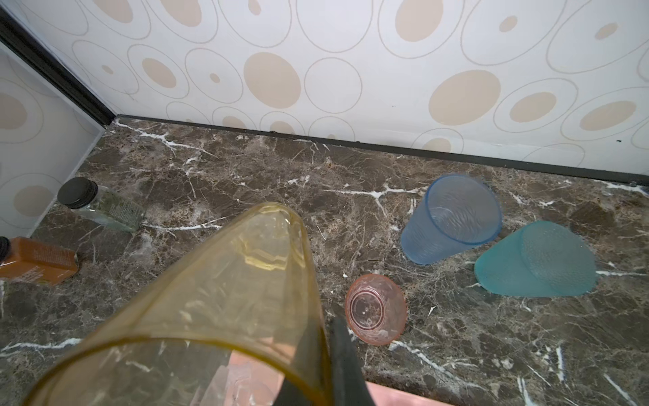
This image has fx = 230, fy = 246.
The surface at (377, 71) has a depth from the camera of 36.9 cm.
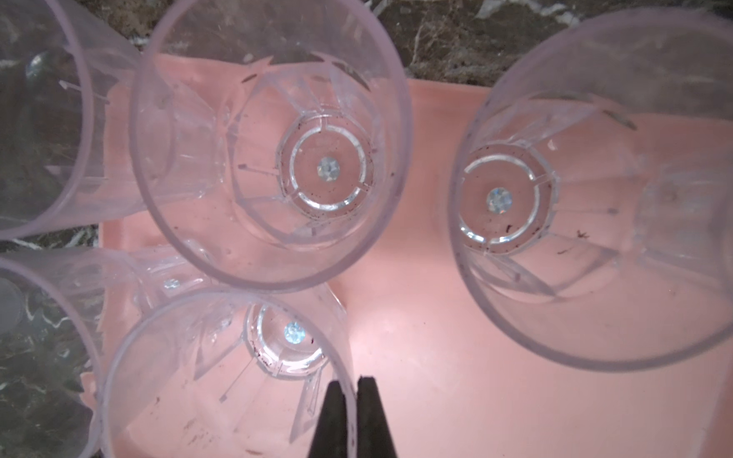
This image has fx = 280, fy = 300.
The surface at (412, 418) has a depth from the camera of 17.9 cm.
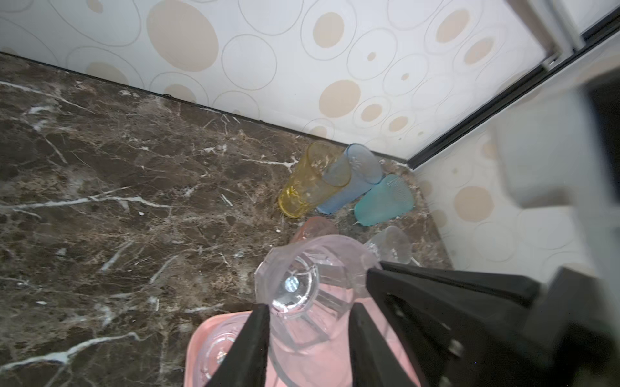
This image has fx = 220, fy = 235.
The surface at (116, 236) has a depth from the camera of 28.1 cm.
